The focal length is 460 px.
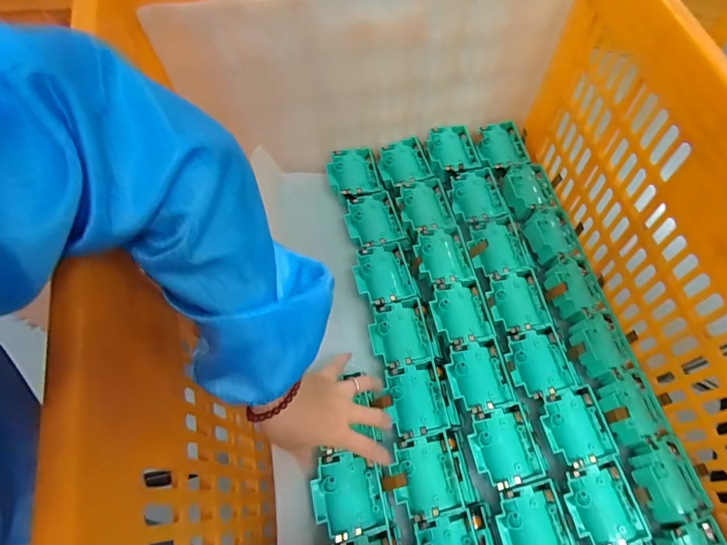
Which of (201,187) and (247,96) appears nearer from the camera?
(201,187)

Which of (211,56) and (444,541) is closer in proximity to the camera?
(444,541)

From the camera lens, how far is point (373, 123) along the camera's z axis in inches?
23.00

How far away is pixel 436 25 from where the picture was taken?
46.5cm

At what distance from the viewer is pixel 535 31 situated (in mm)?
497

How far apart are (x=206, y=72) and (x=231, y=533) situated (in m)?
0.424

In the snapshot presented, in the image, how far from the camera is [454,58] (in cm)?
51.2

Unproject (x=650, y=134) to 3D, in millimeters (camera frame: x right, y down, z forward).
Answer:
(263, -127, 389)

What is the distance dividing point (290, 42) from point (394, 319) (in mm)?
308

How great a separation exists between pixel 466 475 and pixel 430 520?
59mm

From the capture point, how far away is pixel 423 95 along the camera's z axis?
0.555 metres

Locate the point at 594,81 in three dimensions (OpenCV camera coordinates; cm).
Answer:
(24.9, -20.6, 46.5)

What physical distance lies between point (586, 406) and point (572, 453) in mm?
52

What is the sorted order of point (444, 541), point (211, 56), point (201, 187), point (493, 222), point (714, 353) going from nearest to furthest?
point (201, 187), point (714, 353), point (444, 541), point (211, 56), point (493, 222)

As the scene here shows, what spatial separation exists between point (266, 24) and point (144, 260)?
286 millimetres

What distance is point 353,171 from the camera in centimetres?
62.2

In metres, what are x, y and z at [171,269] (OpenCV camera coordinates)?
(-0.114, -0.002, 0.294)

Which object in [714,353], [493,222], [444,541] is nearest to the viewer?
[714,353]

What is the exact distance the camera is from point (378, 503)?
1.464 feet

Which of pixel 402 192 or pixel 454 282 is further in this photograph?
pixel 402 192

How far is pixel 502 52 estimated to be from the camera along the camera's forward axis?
0.517 metres

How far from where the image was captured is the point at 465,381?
0.476m

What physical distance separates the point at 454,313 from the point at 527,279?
0.334ft
